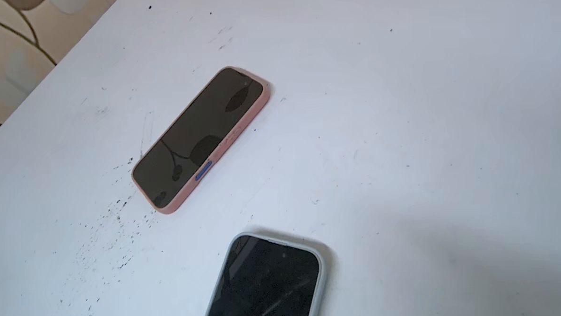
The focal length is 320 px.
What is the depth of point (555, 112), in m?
0.210
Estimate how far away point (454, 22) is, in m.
0.276
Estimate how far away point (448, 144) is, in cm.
22.6
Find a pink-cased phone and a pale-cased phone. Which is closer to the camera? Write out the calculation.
Pink-cased phone: at (202, 133), depth ≈ 30.9 cm
Pale-cased phone: at (270, 279), depth ≈ 21.6 cm
Compare the depths: 21.6 < 30.9
Closer to the camera: pale-cased phone
